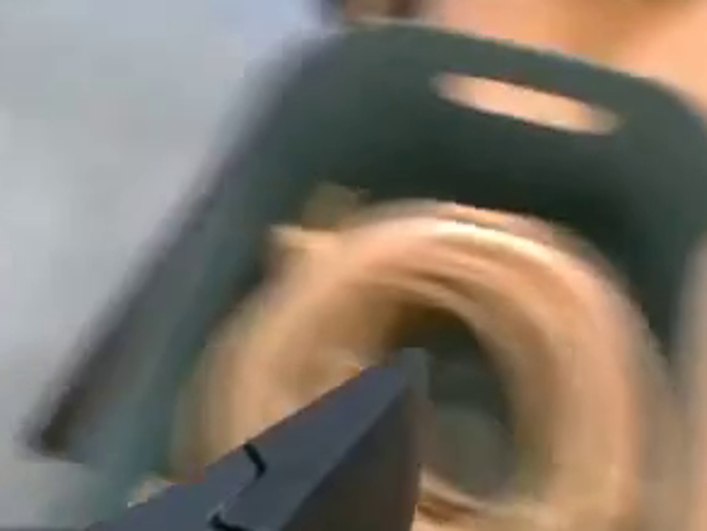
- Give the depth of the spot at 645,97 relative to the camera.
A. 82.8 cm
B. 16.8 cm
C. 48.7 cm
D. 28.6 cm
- D.
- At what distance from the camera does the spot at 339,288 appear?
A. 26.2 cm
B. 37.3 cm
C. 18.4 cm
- A.
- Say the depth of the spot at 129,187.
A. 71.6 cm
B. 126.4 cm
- B.
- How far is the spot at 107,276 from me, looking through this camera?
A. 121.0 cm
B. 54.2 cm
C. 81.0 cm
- A.
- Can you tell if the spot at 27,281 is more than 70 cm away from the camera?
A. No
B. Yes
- B.
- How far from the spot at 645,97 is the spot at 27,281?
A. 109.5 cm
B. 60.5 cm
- A.
